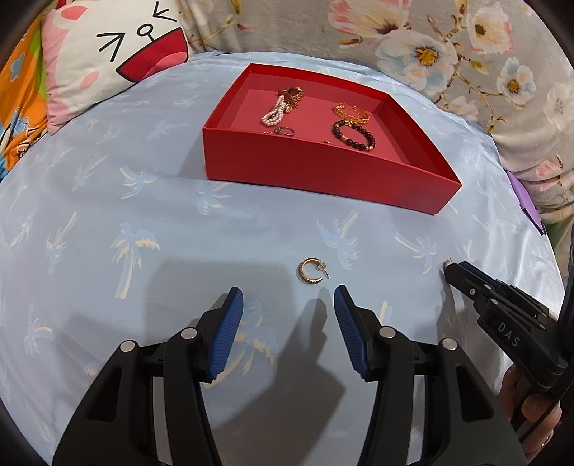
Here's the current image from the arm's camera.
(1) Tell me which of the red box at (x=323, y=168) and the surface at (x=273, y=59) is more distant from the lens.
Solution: surface at (x=273, y=59)
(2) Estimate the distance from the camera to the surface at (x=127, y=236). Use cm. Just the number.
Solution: 13.2
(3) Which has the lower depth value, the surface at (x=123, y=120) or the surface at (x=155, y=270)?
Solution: surface at (x=155, y=270)
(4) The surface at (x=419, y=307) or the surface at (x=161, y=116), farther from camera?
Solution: surface at (x=161, y=116)
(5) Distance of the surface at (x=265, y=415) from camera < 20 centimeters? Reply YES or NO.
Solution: YES.
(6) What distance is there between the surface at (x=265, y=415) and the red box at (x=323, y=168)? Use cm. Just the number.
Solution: 17.3
